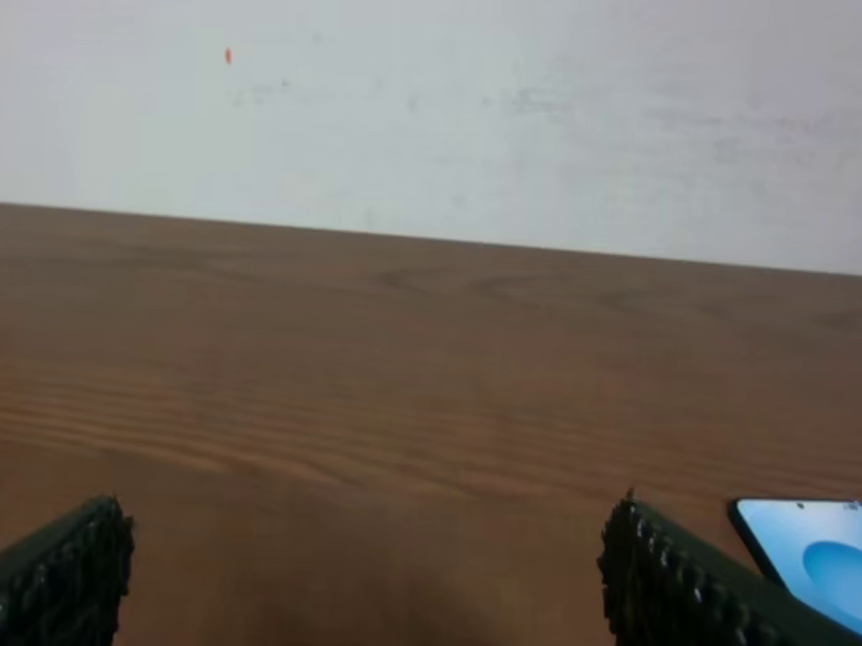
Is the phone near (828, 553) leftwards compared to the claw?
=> no
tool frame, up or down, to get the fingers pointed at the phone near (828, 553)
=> down
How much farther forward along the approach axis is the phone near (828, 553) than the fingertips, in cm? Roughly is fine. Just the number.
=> 14
